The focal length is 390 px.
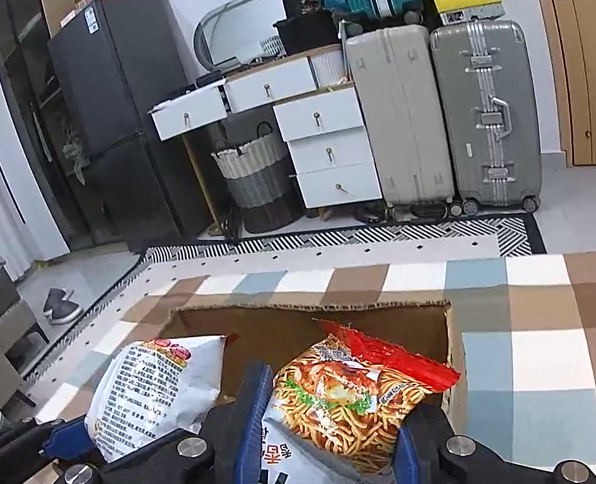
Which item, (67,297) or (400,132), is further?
(67,297)

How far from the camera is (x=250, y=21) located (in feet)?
5.971

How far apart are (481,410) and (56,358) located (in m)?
1.790

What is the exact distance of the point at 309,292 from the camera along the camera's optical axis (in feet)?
1.460

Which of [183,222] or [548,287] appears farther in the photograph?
[183,222]

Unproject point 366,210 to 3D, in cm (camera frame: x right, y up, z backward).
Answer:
(30.4, 14.3, -170.3)

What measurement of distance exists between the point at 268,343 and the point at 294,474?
0.548 feet

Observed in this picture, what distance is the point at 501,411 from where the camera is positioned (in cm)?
22.5

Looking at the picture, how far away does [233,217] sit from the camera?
7.150 feet

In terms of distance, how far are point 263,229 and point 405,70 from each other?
1.045 metres

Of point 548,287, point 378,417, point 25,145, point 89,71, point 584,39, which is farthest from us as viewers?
point 25,145

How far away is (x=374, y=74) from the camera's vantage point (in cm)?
135.6

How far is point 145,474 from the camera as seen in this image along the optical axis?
6.4cm

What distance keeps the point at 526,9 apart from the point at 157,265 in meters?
2.311

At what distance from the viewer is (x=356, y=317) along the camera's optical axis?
0.711ft

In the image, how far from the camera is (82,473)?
63 mm

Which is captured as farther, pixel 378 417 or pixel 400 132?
pixel 400 132

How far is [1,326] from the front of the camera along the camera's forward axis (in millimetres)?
1345

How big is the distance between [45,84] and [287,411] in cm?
282.1

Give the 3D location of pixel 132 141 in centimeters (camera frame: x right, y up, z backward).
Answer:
(-88.8, 55.1, -189.8)

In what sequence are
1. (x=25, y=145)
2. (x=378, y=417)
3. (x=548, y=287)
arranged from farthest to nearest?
(x=25, y=145), (x=548, y=287), (x=378, y=417)

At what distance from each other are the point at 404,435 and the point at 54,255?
3442 mm

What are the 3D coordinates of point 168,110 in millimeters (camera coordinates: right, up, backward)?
(-631, 644, -1734)
